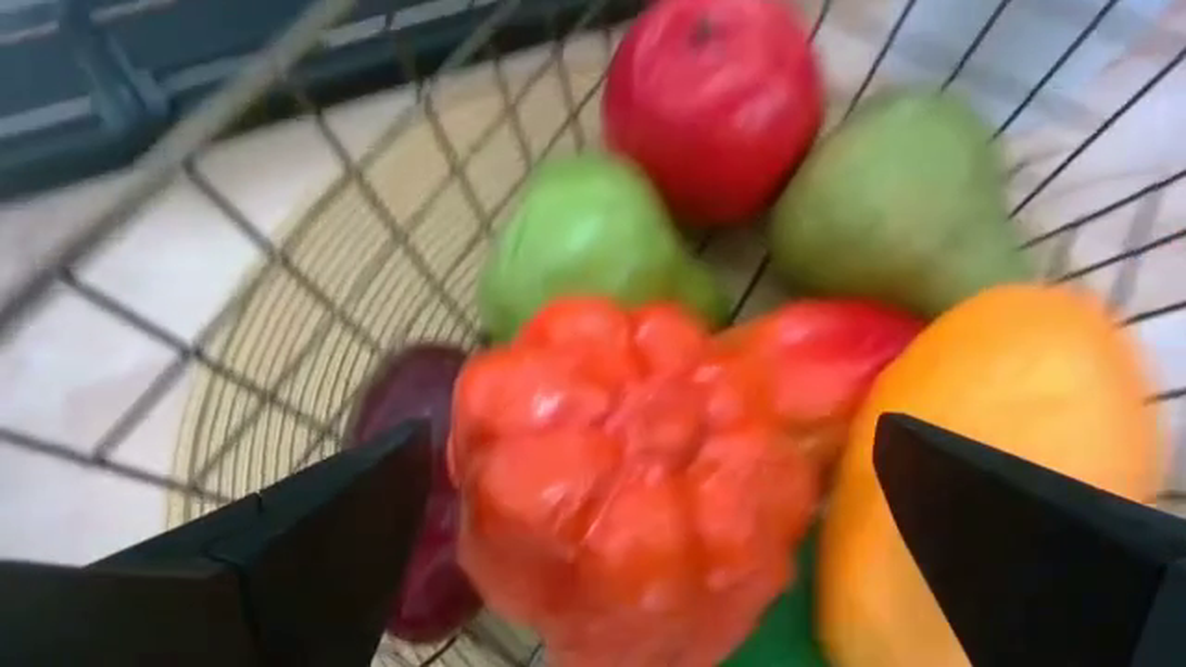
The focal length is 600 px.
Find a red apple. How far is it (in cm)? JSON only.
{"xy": [714, 84], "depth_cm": 19.9}
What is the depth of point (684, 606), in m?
0.11
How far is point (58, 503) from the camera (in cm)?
21.5
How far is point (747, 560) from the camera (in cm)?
11.6
